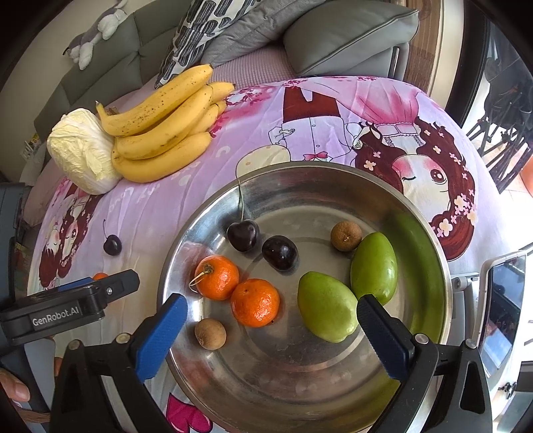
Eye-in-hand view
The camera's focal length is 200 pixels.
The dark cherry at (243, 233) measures 28 mm across.
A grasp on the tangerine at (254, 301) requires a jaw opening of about 36 mm.
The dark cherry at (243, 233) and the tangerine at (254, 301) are 61 mm apart.
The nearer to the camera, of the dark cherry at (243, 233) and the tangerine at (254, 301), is the tangerine.
